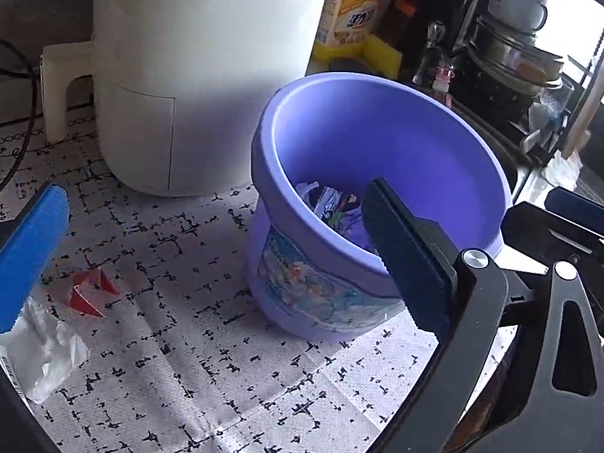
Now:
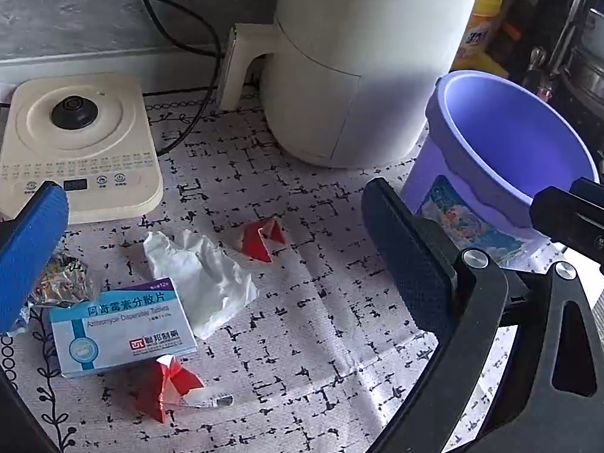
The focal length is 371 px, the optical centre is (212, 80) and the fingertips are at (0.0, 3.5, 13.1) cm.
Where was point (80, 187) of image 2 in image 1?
out of view
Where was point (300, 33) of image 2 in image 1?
[106, 52]
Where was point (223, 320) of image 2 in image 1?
[54, 384]
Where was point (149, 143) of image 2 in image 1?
out of view
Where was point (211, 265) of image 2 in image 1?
[37, 325]
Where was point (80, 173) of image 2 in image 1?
out of view
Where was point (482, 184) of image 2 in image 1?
[312, 245]
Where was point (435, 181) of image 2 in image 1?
[269, 229]
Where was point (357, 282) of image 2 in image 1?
[209, 332]
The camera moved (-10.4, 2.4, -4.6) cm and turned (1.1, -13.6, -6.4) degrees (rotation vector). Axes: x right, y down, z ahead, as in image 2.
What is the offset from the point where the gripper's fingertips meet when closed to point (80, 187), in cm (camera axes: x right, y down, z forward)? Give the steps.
Match in image 1: out of view, so can't triangulate
Depth ≈ 32.8 cm
Right of the camera ≈ -12.6 cm
Down from the camera ≈ 10.2 cm
From the fingertips = (right, down, depth) − fingertips = (-12.6, 10.2, 32.8) − (0.0, 3.5, 13.1) = (-12.6, 6.7, 19.7) cm
Would the fingertips close on that exact spot? no
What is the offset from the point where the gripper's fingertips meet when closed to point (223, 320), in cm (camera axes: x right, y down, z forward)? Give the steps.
Match in image 1: (54, 384)
Lens distortion: too large to triangulate
Depth ≈ 25.0 cm
Right of the camera ≈ 0.9 cm
Down from the camera ≈ 19.1 cm
From the fingertips = (right, down, depth) − fingertips = (0.9, 19.1, 25.0) − (0.0, 3.5, 13.1) = (0.9, 15.6, 11.9) cm
Would the fingertips close on that exact spot? no
